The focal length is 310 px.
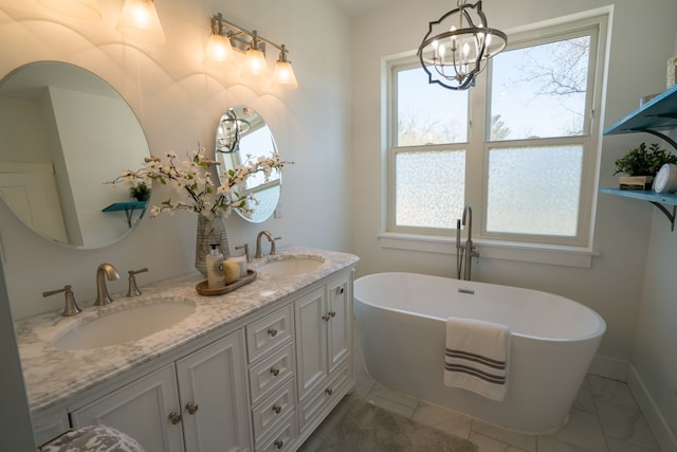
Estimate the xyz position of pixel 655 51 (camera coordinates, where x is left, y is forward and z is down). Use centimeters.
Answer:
(-195, 191, -108)

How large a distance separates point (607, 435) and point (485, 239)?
4.66 feet

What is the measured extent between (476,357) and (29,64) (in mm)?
2317

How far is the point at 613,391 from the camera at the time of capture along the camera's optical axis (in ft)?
6.80

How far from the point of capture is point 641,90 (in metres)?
1.96

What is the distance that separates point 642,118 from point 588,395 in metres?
1.73

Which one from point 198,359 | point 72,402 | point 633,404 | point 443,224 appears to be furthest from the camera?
point 443,224

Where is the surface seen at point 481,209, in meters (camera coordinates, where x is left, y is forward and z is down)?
(-1.22, 2.64, -0.14)

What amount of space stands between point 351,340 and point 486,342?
0.79m

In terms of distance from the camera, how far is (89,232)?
124 cm

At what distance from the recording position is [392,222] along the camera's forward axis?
308cm

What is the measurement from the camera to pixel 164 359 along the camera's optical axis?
0.96m

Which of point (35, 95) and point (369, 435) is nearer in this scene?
point (35, 95)

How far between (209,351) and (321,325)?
698 mm

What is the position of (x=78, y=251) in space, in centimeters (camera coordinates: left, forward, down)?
(103, 122, 10)

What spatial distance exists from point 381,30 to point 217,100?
1.81m

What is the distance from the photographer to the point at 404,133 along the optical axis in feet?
9.71

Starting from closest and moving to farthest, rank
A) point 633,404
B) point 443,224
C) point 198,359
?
1. point 198,359
2. point 633,404
3. point 443,224

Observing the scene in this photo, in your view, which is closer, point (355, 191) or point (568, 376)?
point (568, 376)

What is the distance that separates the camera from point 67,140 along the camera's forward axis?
118 centimetres

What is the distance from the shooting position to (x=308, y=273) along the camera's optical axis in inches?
64.7

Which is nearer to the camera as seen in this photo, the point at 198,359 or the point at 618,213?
the point at 198,359

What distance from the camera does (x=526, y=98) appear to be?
2428mm
